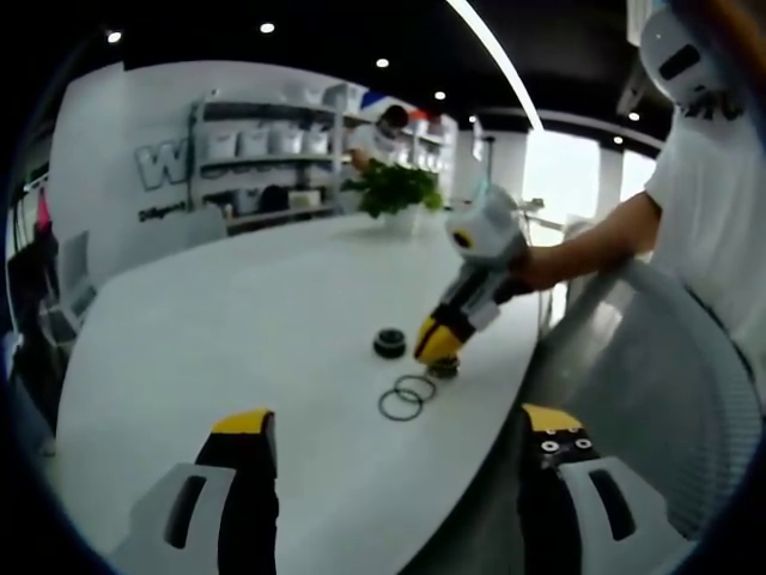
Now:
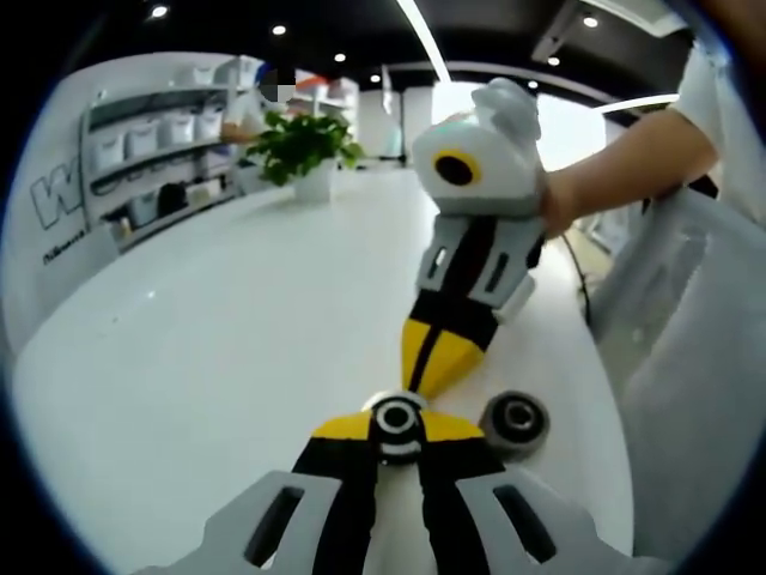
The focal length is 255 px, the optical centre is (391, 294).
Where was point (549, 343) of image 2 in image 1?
[497, 344]
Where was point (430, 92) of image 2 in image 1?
[524, 139]
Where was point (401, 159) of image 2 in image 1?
hidden
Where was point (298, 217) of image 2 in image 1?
[383, 246]
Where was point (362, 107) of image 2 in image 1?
[459, 146]
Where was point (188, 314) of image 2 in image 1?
[302, 288]
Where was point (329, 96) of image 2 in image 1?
[429, 132]
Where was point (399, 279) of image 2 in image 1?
[430, 297]
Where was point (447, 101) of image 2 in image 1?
[538, 150]
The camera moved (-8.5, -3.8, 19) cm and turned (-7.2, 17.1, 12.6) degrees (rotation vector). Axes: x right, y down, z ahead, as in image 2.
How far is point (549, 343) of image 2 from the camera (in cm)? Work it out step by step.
In image 1: (497, 344)
Lens distortion: too large to triangulate
Depth ~ 18.9 cm
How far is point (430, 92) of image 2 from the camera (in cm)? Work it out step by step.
In image 1: (524, 139)
Lens distortion: too large to triangulate
Depth ~ 371.1 cm
